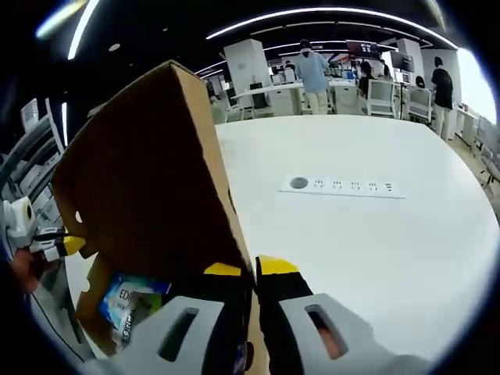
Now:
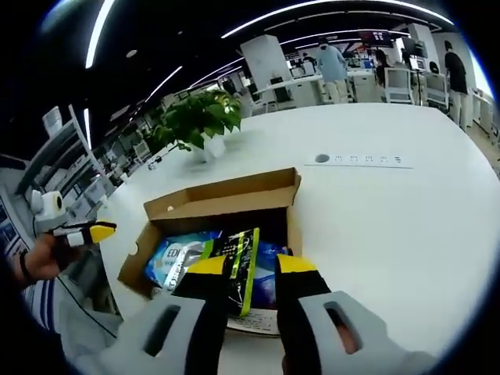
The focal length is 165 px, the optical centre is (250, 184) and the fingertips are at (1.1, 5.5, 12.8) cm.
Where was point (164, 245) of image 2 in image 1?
[117, 281]
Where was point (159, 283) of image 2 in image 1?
[115, 325]
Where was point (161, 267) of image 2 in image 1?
[115, 308]
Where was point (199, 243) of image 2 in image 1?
[150, 292]
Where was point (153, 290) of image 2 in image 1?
[111, 330]
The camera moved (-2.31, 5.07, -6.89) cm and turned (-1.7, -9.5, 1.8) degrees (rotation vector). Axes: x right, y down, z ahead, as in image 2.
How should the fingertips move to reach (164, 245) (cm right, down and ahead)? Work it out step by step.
Match in image 1: (117, 281)
Lens distortion: too large to triangulate
Depth ≈ 29.8 cm
Right of the camera ≈ -18.3 cm
Down from the camera ≈ 12.9 cm
Offset = (right, down, depth) − fingertips = (-18.3, 12.9, 29.8) − (1.1, 5.5, 12.8) = (-19.4, 7.4, 17.0) cm
Between the fingers? no
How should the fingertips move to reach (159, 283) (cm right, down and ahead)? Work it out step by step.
Match in image 1: (115, 325)
Lens distortion: too large to triangulate
Depth ≈ 22.4 cm
Right of the camera ≈ -16.4 cm
Down from the camera ≈ 17.7 cm
Offset = (right, down, depth) − fingertips = (-16.4, 17.7, 22.4) − (1.1, 5.5, 12.8) = (-17.5, 12.2, 9.6) cm
Between the fingers? no
